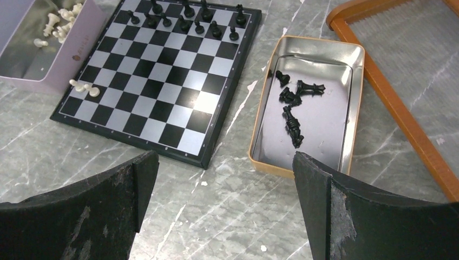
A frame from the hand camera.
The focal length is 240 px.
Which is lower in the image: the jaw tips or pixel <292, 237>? Pixel <292, 237>
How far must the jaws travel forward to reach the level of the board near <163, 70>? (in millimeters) 238 mm
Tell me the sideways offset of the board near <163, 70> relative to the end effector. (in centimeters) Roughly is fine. Left 11 cm
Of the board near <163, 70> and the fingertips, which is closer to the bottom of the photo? The fingertips
